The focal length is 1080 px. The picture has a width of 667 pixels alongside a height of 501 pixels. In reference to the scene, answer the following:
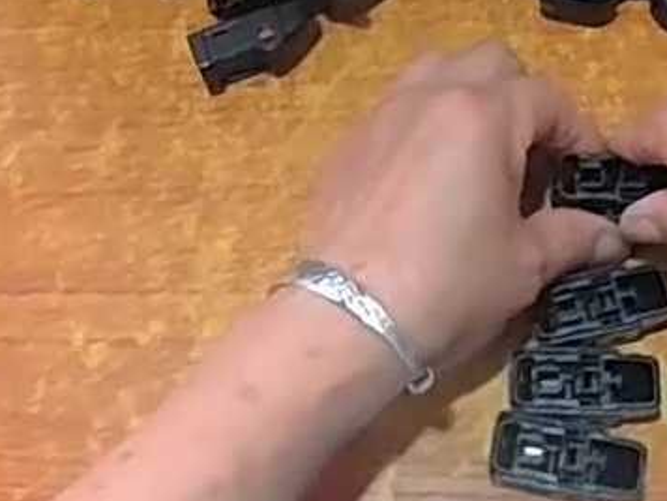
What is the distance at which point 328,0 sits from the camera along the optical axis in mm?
426

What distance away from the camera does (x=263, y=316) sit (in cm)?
32.7

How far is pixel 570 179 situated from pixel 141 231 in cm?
16.1

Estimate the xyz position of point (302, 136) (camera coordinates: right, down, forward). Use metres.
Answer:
(-0.012, -0.044, 0.419)

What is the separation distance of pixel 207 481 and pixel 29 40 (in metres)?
0.229

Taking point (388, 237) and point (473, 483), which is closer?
point (388, 237)

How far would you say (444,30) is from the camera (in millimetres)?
430

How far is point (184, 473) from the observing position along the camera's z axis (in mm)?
299

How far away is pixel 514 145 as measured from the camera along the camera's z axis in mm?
335

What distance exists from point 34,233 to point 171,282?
0.057 metres

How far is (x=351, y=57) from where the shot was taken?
0.429 meters

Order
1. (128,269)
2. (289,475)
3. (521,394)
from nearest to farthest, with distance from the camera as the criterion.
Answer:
(289,475) < (521,394) < (128,269)

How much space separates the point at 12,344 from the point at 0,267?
0.099ft

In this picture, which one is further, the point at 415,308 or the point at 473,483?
the point at 473,483

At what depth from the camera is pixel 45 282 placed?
0.410m

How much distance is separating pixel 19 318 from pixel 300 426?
0.148m

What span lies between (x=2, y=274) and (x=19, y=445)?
63 mm

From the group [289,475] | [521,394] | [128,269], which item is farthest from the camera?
[128,269]

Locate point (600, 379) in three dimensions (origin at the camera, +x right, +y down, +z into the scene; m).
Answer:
(0.089, 0.043, 0.359)

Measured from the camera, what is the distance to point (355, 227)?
0.329m

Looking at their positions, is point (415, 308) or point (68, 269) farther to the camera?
point (68, 269)

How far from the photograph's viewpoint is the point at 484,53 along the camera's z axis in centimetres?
37.5

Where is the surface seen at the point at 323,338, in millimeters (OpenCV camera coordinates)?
(-3, 25, 310)
